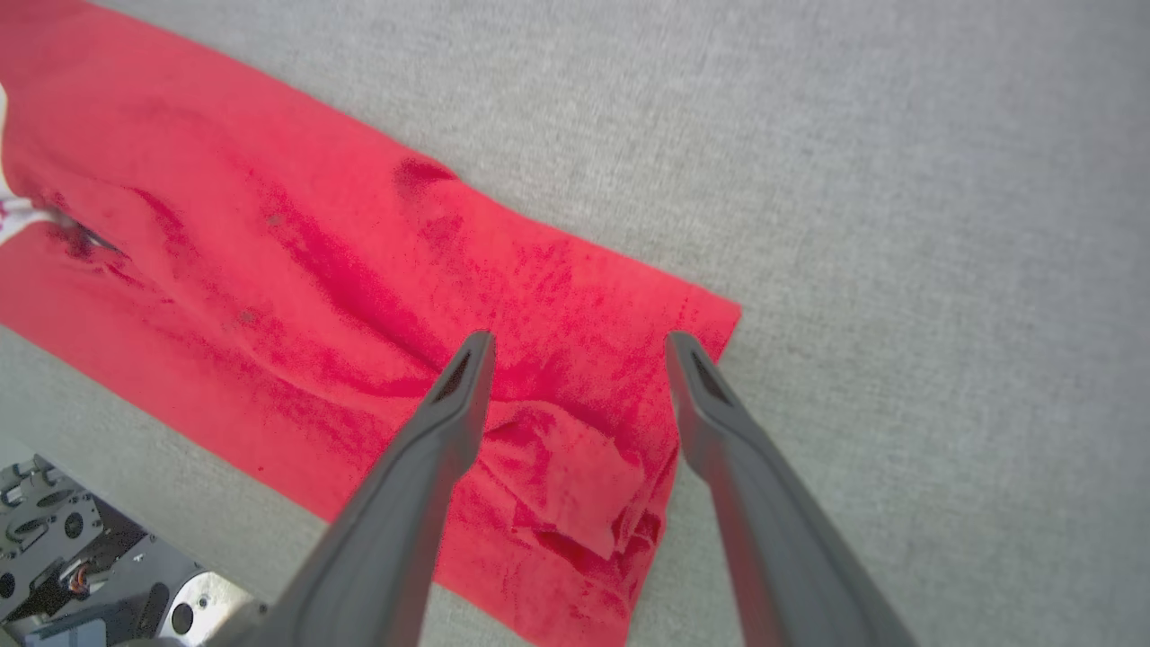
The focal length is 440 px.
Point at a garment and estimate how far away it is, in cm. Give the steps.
Position in the image: (269, 269)
Edges: (240, 469), (398, 144)
Apparent size = sqrt((398 - 240)**2 + (469 - 144)**2) = 361 px
Physical size ~ 13.9 cm
Distance from the camera = focal length * physical size / apparent size = 440 * 13.9 / 361 = 16.9 cm
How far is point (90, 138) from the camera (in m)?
0.19
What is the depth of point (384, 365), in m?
0.15
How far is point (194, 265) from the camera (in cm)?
17.2
